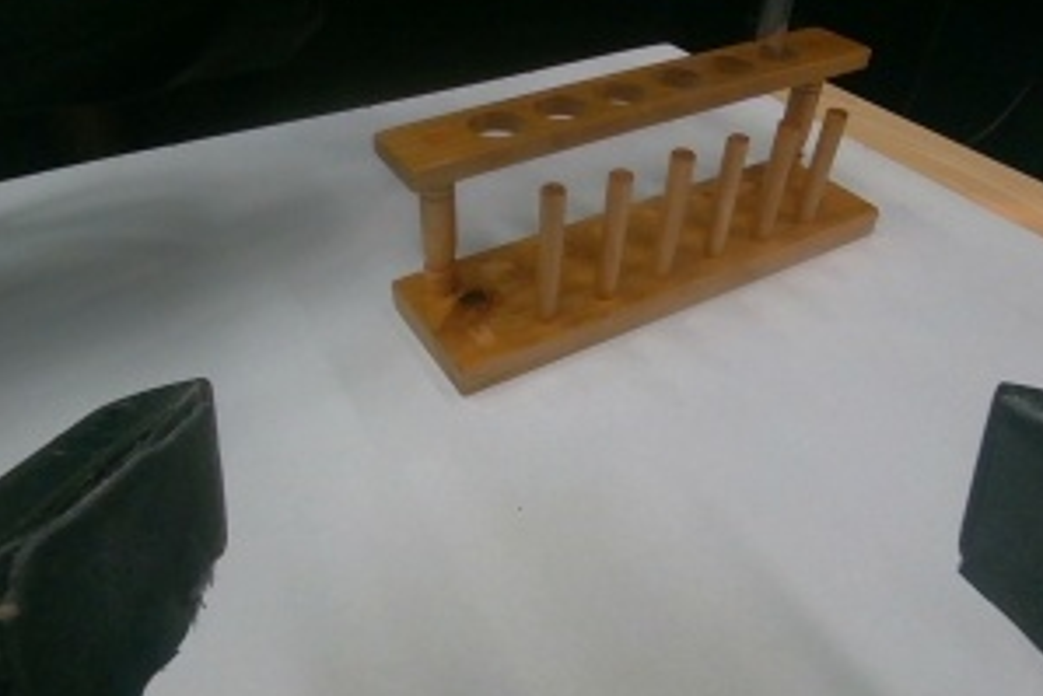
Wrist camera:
Question: To pick up the wooden peg rack, how wide is it across?
Answer: 10.4 cm

Question: what depth is the wooden peg rack at
Answer: 32.3 cm

